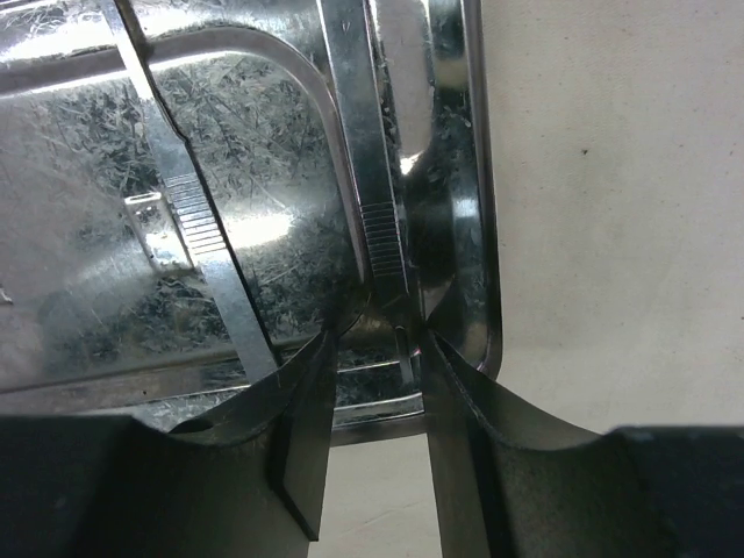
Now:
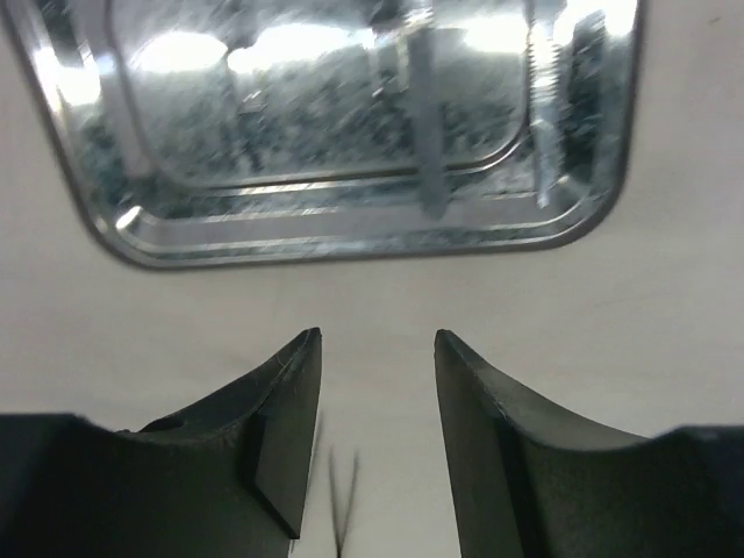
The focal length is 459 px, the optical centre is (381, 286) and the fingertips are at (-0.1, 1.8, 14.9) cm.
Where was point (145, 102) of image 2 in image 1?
out of view
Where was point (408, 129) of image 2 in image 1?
[214, 313]
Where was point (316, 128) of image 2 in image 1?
[93, 321]
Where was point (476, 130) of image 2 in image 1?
[301, 307]
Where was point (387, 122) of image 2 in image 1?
[184, 307]
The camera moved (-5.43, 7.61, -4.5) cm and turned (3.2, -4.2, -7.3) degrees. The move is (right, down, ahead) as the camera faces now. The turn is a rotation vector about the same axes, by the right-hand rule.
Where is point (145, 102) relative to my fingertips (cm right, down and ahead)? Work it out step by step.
Match in image 1: out of view, so can't triangulate
Depth by eye ≈ 19.9 cm
Right of the camera ≈ -10.4 cm
Down from the camera ≈ -8.1 cm
From the fingertips = (right, down, depth) − fingertips = (-10.4, -8.1, 19.9) − (-0.1, 1.8, 14.9) = (-10.3, -9.9, 5.0) cm
Would the fingertips close on that exact spot? no
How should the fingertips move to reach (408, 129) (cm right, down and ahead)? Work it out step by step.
Match in image 1: (214, 313)
Lens distortion: small
With the camera's turn undone = (214, 313) rotated by (-3.2, 4.2, 7.3) degrees = (247, 319)
Disparity in y = 319 − 129 = 190 px
Pixels from centre = 319 − 286 = 33 px
Depth = (focal length × move down − pixels from centre × move ahead) ÷ disparity = (459 × 7.61 − 33 × (-4.5)) ÷ 190 = (3492.99 − (-148.5)) ÷ 190 = 3641.49 ÷ 190 = 19.2 cm
Right of the camera = (x − centre x) × depth ÷ focal length = (408 − 381) × 19.2 ÷ 459 = 1.1 cm
Down from the camera = (y − centre y) × depth ÷ focal length = (129 − 286) × 19.2 ÷ 459 = -6.6 cm
From the fingertips = (right, down, depth) − fingertips = (1.1, -6.6, 19.2) − (-0.1, 1.8, 14.9) = (1.2, -8.4, 4.3) cm
Would the fingertips close on that exact spot? no
